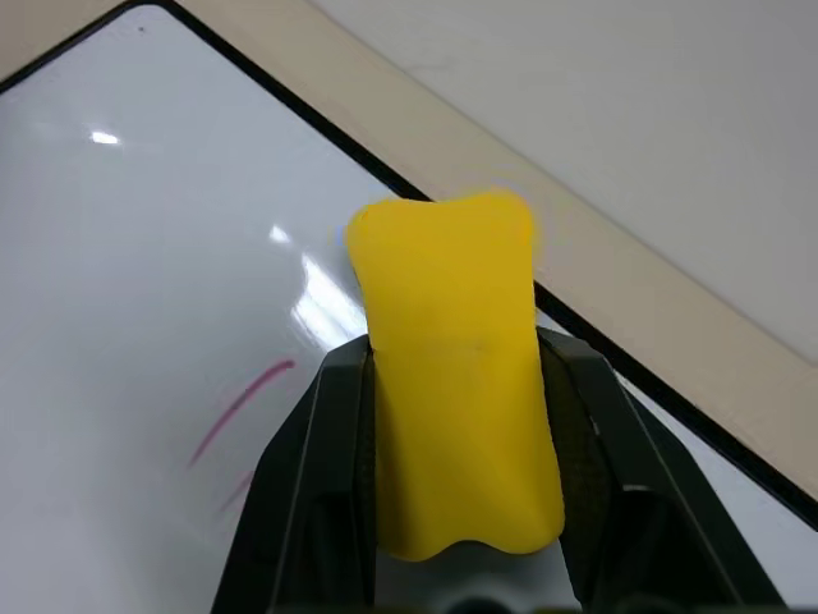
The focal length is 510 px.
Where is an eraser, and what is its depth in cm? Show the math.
Pixel: (454, 385)
Edge pixels: (437, 203), (473, 540)
Size in the image = sqrt((473 - 437)^2 + (540 - 203)^2) = 339 px
Actual size: about 6.0 cm
Distance = focal length * actual size / size in the image = 510 * 6.0 / 339 = 9.0 cm
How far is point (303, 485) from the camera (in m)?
0.061
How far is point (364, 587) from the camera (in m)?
0.069
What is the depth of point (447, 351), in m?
0.087
